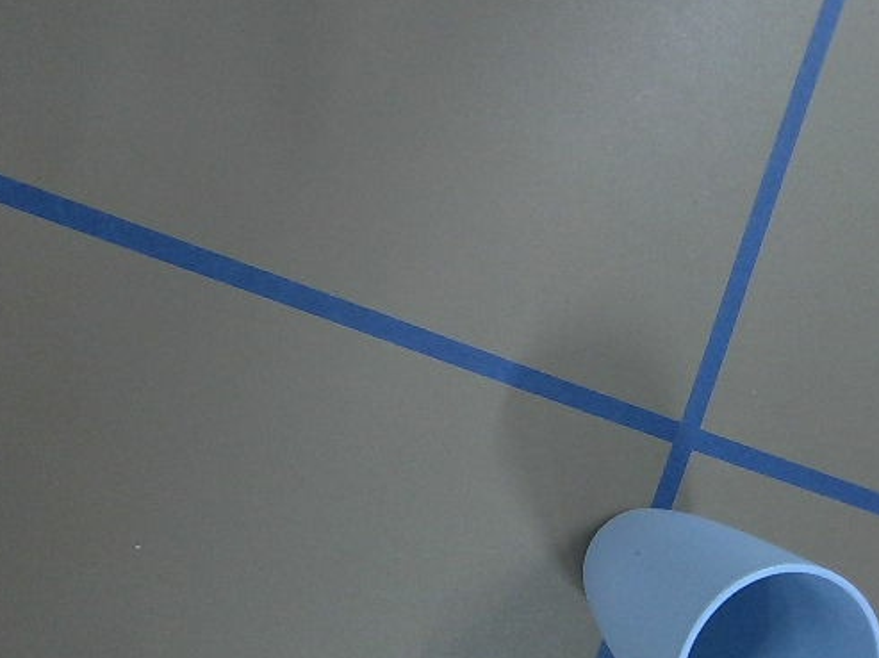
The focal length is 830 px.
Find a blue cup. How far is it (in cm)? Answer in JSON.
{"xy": [735, 633], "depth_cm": 33.6}
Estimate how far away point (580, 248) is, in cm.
35.8
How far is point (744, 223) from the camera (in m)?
0.373
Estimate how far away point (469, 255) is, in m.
0.348
